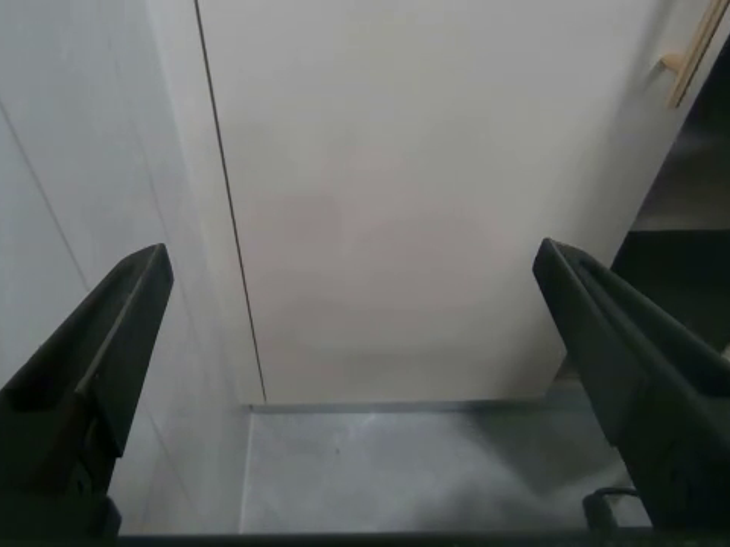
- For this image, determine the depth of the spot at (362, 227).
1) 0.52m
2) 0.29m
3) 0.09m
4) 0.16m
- 1
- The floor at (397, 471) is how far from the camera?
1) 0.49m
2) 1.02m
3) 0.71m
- 3
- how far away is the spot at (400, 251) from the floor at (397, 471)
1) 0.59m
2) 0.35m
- 2
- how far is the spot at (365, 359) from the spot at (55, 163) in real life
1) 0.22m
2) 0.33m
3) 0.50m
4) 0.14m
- 3
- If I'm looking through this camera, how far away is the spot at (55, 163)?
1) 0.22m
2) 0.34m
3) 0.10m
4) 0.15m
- 1
